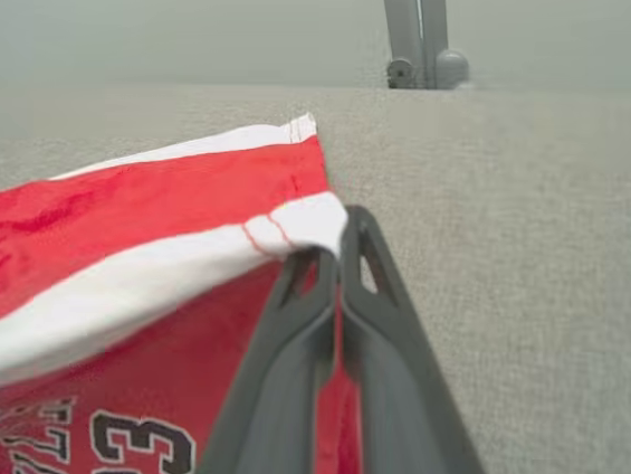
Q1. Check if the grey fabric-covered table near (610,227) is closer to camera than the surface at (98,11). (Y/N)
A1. Y.

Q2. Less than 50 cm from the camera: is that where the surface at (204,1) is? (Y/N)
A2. N.

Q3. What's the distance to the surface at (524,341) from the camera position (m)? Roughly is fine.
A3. It's about 0.22 m away.

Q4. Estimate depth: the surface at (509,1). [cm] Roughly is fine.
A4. That's 59 cm.

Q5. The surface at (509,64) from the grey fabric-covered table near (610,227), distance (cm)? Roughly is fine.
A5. My estimate is 45 cm.

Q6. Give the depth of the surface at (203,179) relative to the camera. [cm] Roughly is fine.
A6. Approximately 32 cm.

